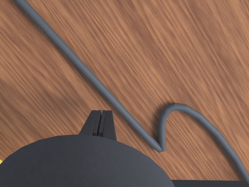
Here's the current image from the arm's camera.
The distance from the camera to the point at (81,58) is 14.5 cm.
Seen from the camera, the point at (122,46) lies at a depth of 14.3 cm.
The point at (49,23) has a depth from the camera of 13.7 cm.
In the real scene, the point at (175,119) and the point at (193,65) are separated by 4.4 cm, point to point.
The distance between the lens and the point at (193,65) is 14.8 cm.
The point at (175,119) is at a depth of 16.1 cm.
